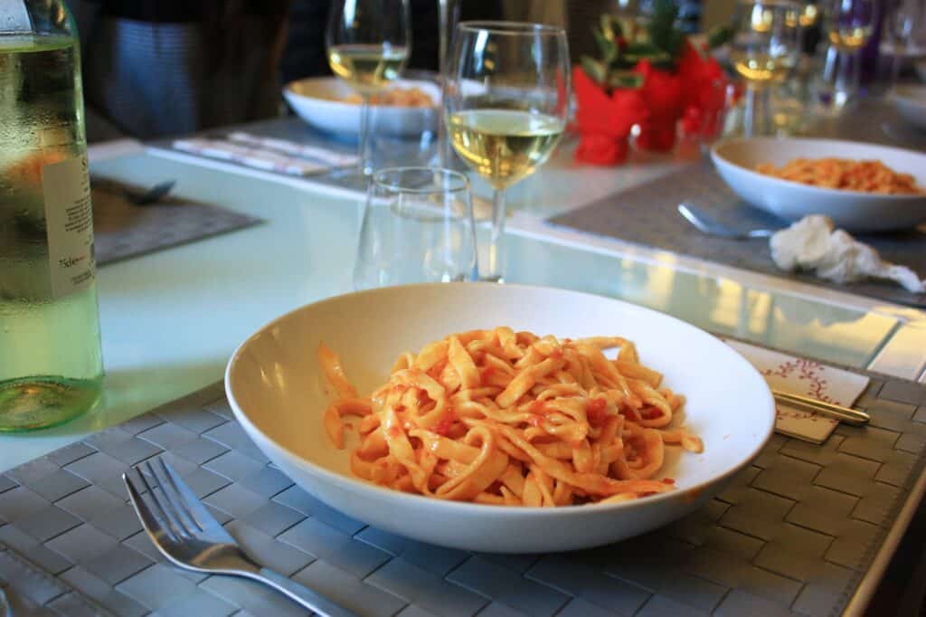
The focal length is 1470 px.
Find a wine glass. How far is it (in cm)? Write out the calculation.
Position in the image: (505, 107)
Edges: (492, 279), (512, 23)
Size in pixels = √((512 - 492)² + (279 - 23)²) = 257 px
Actual size ≈ 17.7 cm
Depth = focal length × actual size / size in pixels = 1470 × 17.7 / 257 = 101.2 cm
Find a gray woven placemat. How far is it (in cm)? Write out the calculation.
Position in the image: (320, 140)
Edges: (146, 143), (431, 154)
Size in pixels = √((431 - 146)² + (154 - 143)²) = 285 px
Actual size ≈ 28.5 cm
Depth = focal length × actual size / size in pixels = 1470 × 28.5 / 285 = 147.0 cm
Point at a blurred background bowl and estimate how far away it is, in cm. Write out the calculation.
Position in the image: (346, 114)
Edges: (283, 98), (437, 118)
Size in pixels = √((437 - 283)² + (118 - 98)²) = 155 px
Actual size ≈ 15.4 cm
Depth = focal length × actual size / size in pixels = 1470 × 15.4 / 155 = 146.1 cm
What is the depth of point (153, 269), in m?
1.036
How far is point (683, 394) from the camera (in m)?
0.803
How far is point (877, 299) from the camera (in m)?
1.038
